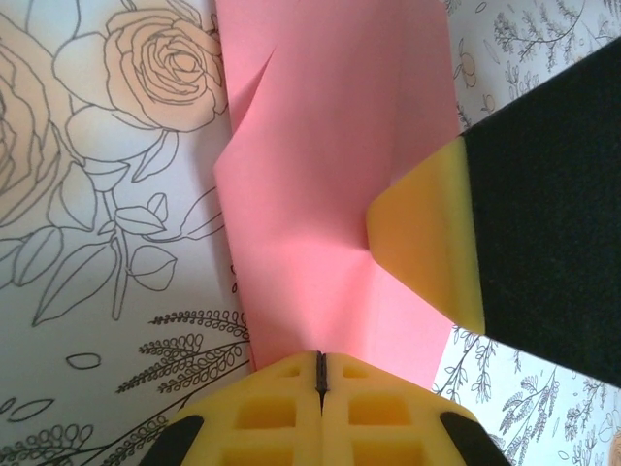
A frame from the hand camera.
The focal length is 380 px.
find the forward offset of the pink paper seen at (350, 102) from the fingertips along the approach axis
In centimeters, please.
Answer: 4.1
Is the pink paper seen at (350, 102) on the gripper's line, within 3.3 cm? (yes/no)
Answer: No.
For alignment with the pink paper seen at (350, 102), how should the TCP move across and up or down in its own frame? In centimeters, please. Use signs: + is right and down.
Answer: (0.8, -5.9)
